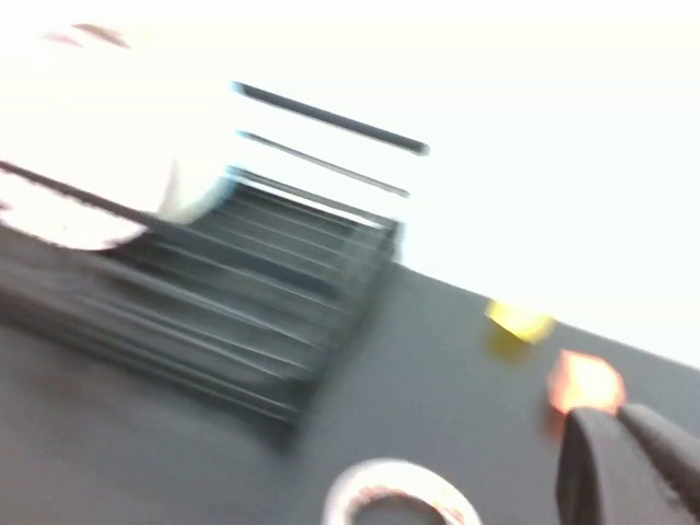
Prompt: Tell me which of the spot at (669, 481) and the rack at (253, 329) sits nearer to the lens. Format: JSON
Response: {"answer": "spot at (669, 481)"}

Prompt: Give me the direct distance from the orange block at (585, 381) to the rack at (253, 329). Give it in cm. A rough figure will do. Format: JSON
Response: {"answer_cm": 28}

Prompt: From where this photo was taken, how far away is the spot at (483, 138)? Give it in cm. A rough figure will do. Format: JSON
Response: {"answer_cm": 66}

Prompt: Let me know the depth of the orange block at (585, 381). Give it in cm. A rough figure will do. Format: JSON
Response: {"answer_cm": 56}

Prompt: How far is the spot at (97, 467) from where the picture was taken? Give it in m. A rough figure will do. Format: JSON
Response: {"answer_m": 0.43}

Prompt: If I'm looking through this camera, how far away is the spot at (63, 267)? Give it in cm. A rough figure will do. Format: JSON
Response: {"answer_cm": 56}

